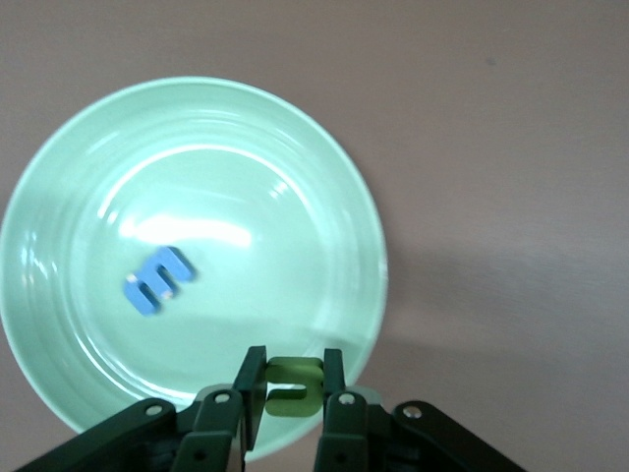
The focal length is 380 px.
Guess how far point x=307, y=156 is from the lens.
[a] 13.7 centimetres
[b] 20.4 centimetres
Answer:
b
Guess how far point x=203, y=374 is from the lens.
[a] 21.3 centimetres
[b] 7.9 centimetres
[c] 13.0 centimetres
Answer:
a
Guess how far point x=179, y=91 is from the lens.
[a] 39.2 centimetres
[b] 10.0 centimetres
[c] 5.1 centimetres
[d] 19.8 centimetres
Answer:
d
